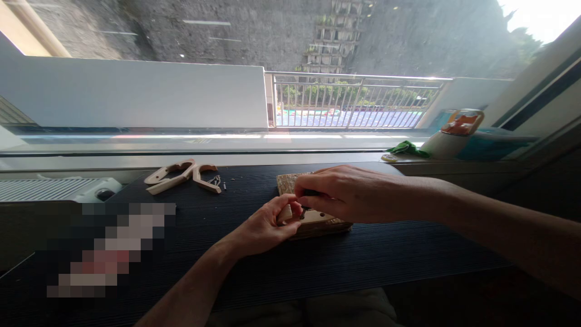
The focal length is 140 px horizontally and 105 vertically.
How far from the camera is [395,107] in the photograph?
3015 mm

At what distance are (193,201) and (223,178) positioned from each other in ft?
0.334

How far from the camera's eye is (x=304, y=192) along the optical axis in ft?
0.557

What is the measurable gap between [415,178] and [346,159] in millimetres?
442

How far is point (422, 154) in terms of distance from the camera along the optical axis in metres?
0.600

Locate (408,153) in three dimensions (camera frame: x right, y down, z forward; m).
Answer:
(0.496, -0.069, 0.623)

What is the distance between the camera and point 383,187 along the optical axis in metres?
0.119

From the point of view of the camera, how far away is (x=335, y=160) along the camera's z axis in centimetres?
56.0

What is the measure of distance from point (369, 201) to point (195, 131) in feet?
2.012

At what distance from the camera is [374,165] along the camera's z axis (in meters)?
0.502

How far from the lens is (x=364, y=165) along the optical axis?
51.1cm

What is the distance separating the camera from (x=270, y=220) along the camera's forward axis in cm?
20.5

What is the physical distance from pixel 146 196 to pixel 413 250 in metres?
0.540

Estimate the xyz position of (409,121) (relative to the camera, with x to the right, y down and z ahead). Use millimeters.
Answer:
(2640, -1305, 3283)

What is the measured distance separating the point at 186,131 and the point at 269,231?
54.8cm

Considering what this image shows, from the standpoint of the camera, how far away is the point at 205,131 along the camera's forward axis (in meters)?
0.526

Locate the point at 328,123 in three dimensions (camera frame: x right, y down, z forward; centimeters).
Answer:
(73.2, -115.5, 300.5)
